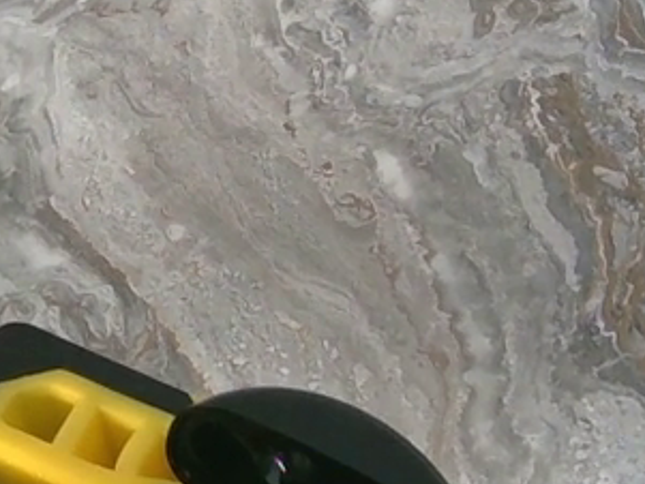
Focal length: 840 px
I want to know how far the surface at (431, 303) is from the camera. Give it in meters.
Answer:
Maybe 0.386 meters.
I want to know how far the surface at (236, 333) is from the camera. Give it in meters.
Answer:
Maybe 0.399 meters.
I want to know how far the surface at (628, 420) is from the camera. Give it in meters.
Answer:
Maybe 0.346 meters.
